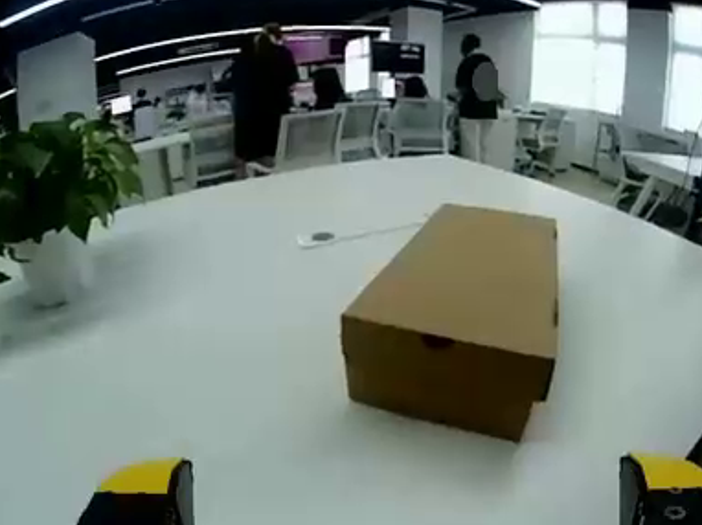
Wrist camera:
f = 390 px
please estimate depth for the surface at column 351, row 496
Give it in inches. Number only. 9.3
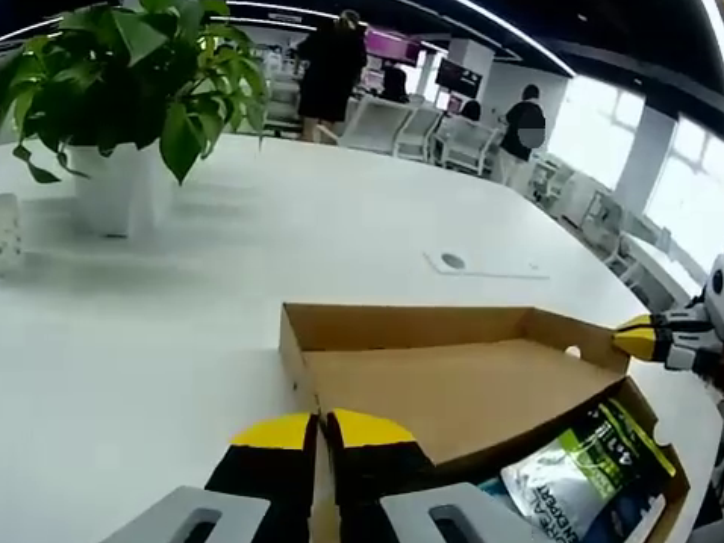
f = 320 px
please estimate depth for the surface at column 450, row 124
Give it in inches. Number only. 118.2
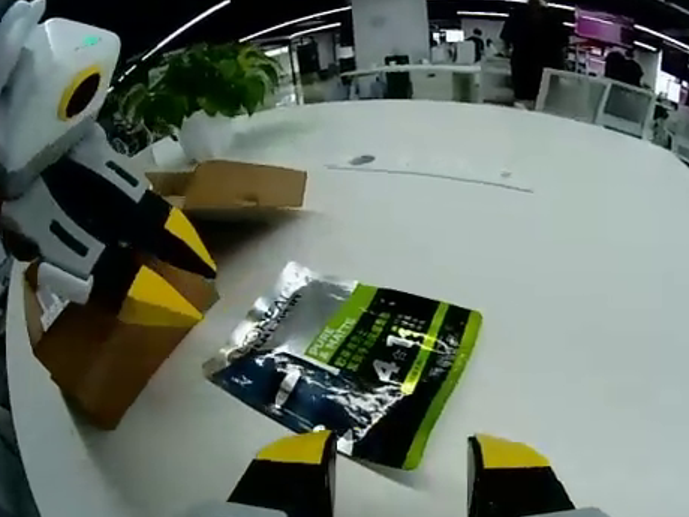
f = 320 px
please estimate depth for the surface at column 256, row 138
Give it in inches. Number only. 30.1
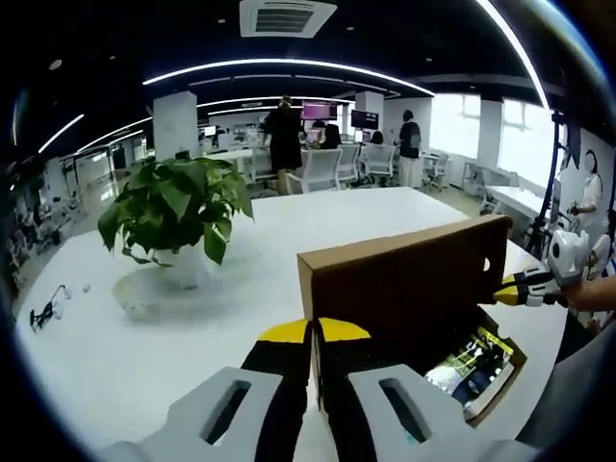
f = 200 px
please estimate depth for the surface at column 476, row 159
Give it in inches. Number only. 143.0
